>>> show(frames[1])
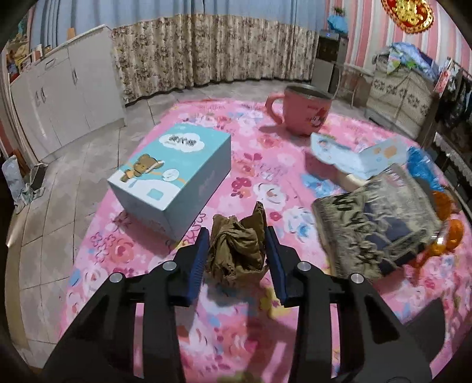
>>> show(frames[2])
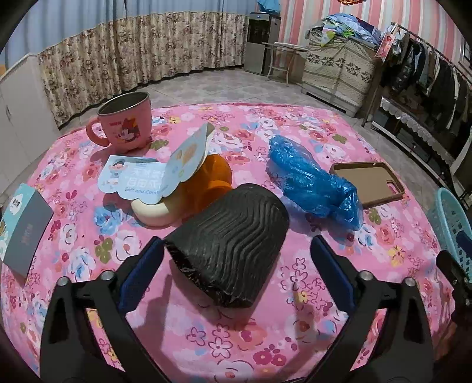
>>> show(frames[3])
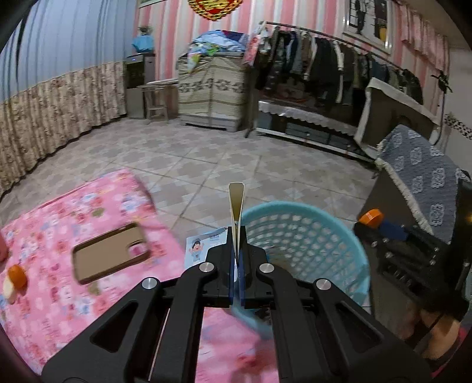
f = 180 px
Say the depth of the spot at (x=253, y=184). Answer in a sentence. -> That's 123.0 centimeters.
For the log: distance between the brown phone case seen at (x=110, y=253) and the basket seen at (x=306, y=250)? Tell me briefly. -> Just about 37.9 centimeters.
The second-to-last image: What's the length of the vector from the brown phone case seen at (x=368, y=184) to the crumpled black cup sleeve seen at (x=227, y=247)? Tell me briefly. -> Estimated: 23.8 centimeters.
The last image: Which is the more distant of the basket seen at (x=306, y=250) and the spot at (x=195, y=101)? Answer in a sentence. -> It's the spot at (x=195, y=101).
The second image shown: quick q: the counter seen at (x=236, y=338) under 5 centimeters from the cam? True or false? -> false
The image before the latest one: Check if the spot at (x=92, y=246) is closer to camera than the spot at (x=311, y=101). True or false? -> true
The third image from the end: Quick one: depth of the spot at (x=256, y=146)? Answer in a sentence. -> It's 24.5 centimeters away.
